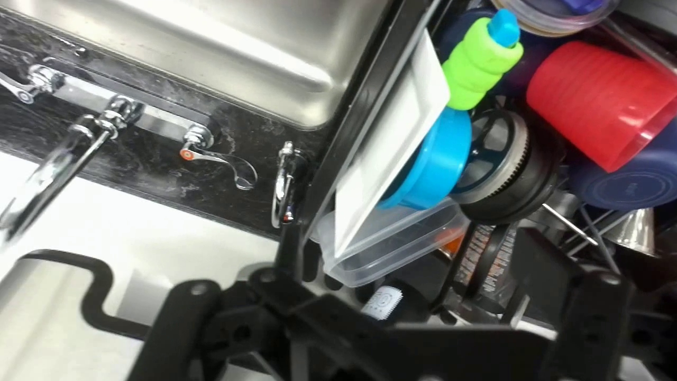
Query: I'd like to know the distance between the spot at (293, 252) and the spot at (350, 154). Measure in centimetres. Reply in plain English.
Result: Between the spot at (293, 252) and the spot at (350, 154), the distance is 25.2 centimetres.
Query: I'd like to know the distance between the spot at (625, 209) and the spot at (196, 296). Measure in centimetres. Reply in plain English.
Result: Between the spot at (625, 209) and the spot at (196, 296), the distance is 38.4 centimetres.
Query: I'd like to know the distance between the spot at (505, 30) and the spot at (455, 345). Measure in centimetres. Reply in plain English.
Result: Between the spot at (505, 30) and the spot at (455, 345), the distance is 21.0 centimetres.
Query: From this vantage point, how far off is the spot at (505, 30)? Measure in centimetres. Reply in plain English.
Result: The distance from the camera to the spot at (505, 30) is 23.4 centimetres.
